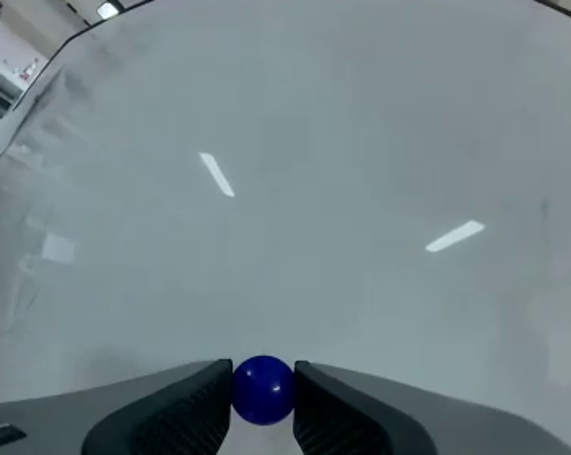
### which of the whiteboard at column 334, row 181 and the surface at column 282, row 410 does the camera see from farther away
whiteboard at column 334, row 181

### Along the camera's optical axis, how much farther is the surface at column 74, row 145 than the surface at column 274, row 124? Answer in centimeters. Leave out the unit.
4.2

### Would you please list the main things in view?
Gripper fingers, round blue object, glossy pale surface

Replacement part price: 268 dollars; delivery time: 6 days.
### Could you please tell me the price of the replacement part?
The replacement part is priced at 268 dollars.

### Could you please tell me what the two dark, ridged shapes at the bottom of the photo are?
The gripper's fingers

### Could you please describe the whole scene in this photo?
A gripper with two dark, ridged fingers is holding a shiny, round blue object in front of a large, glossy pale grey surface. Two bright streaks, which look like reflected lights, show on the surface. A little of the room can be seen past its edge at the top left.

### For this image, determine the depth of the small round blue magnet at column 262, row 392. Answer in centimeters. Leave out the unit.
9.4

